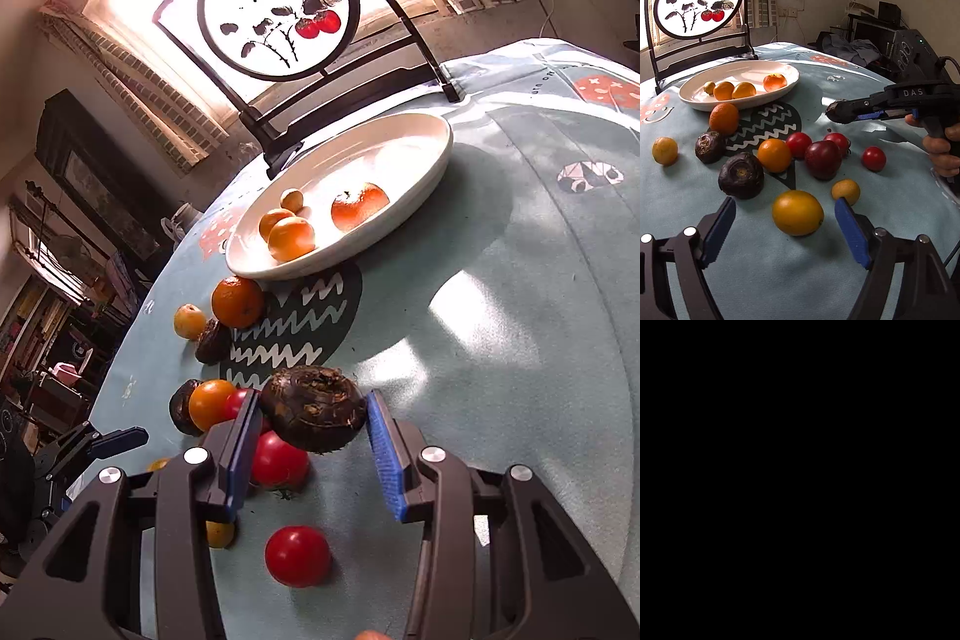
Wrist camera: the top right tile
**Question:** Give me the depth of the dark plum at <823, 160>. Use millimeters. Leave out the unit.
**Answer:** 156

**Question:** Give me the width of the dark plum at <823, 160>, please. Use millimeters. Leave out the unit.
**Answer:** 38

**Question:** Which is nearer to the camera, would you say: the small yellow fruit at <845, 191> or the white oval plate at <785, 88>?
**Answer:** small yellow fruit

